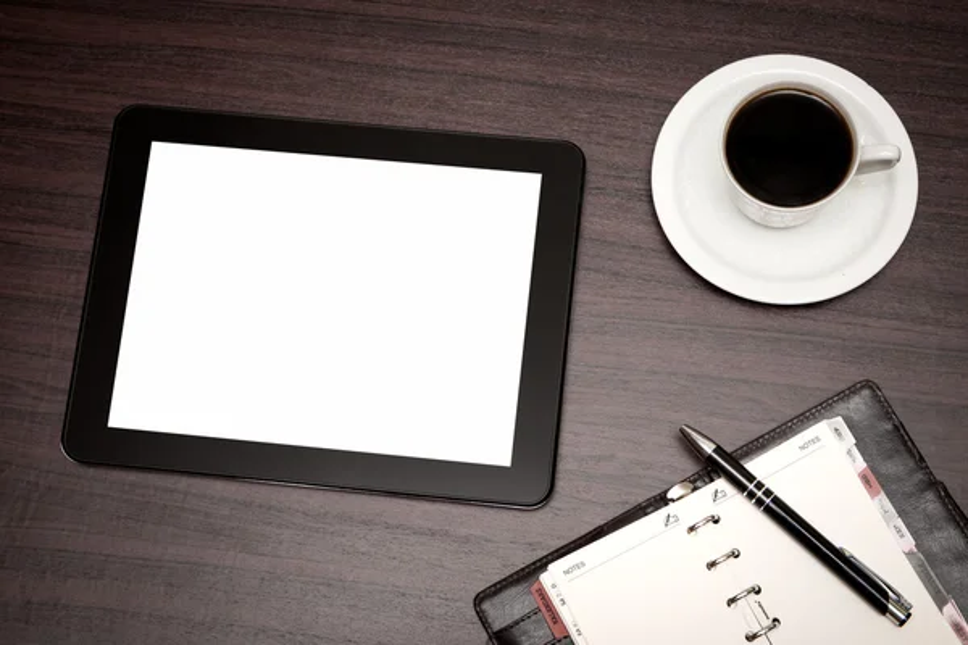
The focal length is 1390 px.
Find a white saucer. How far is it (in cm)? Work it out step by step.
Location: (759, 245)
Opposite edges: (652, 158), (907, 229)
Size in pixels = √((907 − 652)² + (229 − 158)²) = 265 px
Real size ≈ 13.1 cm
Depth = focal length × real size / size in pixels = 1390 × 13.1 / 265 = 68.7 cm
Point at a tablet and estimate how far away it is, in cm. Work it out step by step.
Location: (329, 305)
Opposite edges: (87, 295), (567, 315)
Size in pixels = √((567 − 87)² + (315 − 295)²) = 480 px
Real size ≈ 24.1 cm
Depth = focal length × real size / size in pixels = 1390 × 24.1 / 480 = 69.8 cm
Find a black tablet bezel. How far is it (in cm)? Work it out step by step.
Location: (318, 460)
Opposite edges: (86, 300), (565, 320)
Size in pixels = √((565 − 86)² + (320 − 300)²) = 479 px
Real size ≈ 24.1 cm
Depth = focal length × real size / size in pixels = 1390 × 24.1 / 479 = 69.9 cm
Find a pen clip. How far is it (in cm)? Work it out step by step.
Location: (892, 594)
Opposite edges: (842, 547), (907, 618)
Size in pixels = √((907 − 842)² + (618 − 547)²) = 96 px
Real size ≈ 4.4 cm
Depth = focal length × real size / size in pixels = 1390 × 4.4 / 96 = 63.7 cm
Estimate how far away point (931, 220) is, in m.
0.697
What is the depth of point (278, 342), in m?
0.700
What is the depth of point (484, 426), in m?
0.686
